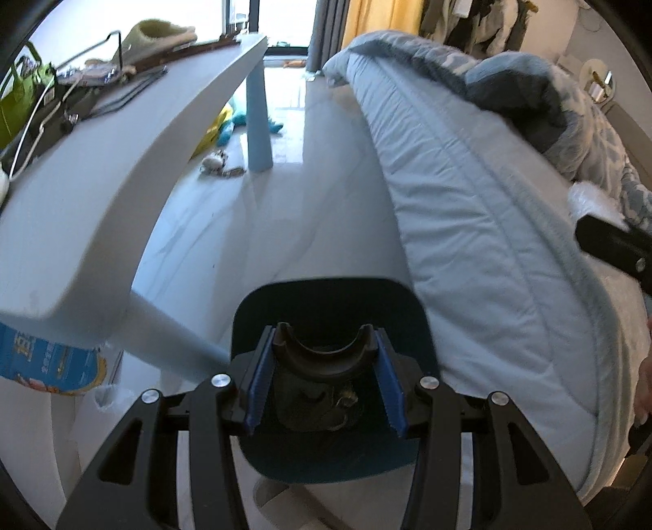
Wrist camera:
Prompt: Find the depth of the surface at (324,309).
Response: Roughly 34.4 centimeters.

Prompt: What's the as-the-crow-flies distance from the surface at (168,193) to the surface at (259,127)?
Response: Roughly 62.6 centimeters.

Prompt: Estimate the distance between the camera and the surface at (168,193).
Response: Roughly 15.4 centimeters.

Prompt: Please tell me the depth of the surface at (259,127) as seen from the camera.
Response: Roughly 65.0 centimeters.

Prompt: Tell me the distance from the viewpoint to the surface at (249,336).
Response: Roughly 26.9 centimeters.

Prompt: Estimate how far from the lens the surface at (202,173) is.
Response: Roughly 74.7 centimeters.

Prompt: Estimate the distance between the camera and the surface at (523,152).
Response: Roughly 22.2 centimeters.

